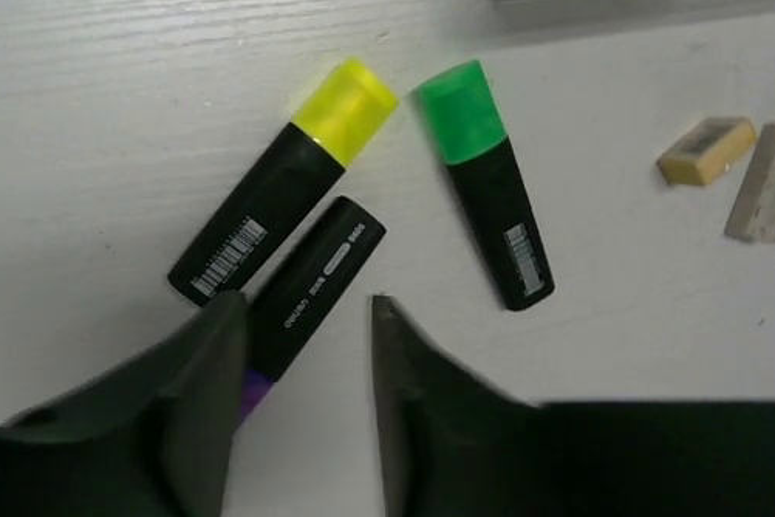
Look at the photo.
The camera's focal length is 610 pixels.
Laterally, the grey block at (769, 181) lies away from the gripper tips by 21 centimeters right.
Centering the tool tip on the tan block at (709, 150) calls for a sideways translation of 16 centimeters right.
